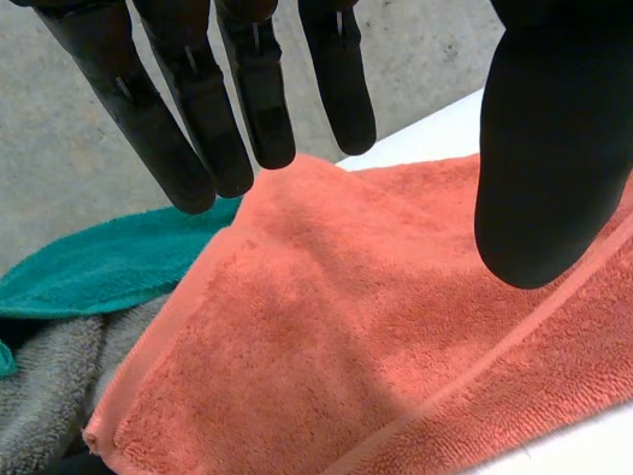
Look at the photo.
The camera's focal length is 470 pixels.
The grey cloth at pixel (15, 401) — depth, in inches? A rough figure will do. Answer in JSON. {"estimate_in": 8}
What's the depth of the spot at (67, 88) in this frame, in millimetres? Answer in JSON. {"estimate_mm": 556}
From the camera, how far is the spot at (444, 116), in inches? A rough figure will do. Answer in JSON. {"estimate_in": 27}
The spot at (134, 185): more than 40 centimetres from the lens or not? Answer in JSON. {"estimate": true}
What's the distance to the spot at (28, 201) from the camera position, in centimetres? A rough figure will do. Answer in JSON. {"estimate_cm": 58}
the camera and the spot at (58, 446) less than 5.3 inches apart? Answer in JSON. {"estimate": false}
